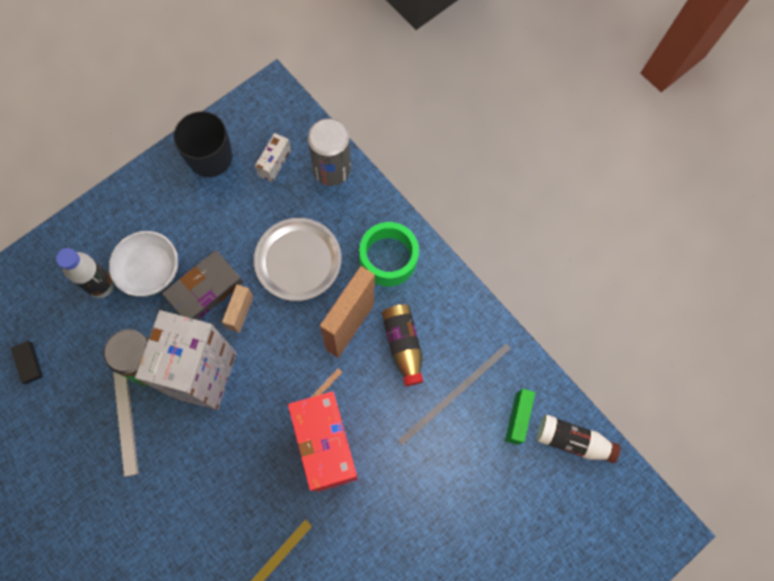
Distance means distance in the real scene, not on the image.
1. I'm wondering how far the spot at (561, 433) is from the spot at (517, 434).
0.07 m
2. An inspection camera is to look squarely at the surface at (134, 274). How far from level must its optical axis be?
90 deg
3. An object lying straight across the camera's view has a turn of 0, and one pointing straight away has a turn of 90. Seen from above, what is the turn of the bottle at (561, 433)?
19 deg
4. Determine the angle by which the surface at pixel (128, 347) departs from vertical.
90 deg
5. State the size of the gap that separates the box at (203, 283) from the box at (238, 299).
0.01 m
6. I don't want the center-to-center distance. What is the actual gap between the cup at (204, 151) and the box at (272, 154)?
0.05 m
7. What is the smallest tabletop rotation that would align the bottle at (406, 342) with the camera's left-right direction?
76 deg
